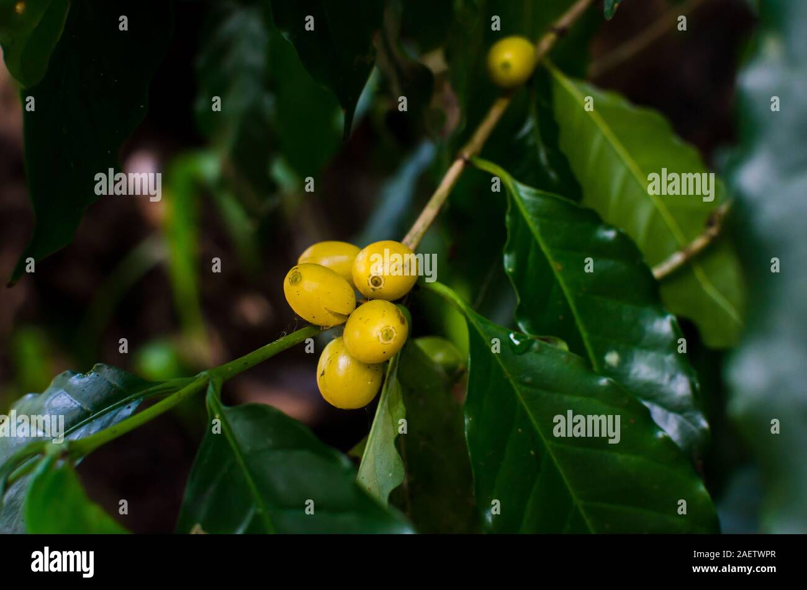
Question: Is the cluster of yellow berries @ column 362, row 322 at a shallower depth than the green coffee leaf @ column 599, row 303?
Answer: yes

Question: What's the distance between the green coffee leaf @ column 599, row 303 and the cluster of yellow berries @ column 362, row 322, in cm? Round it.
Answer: 6 cm

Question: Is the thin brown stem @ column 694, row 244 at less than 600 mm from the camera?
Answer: yes

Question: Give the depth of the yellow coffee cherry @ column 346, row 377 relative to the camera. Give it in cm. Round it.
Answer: 20 cm

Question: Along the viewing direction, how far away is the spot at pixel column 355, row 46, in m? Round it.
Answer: 0.21 m

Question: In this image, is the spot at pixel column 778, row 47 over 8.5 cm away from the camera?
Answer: yes

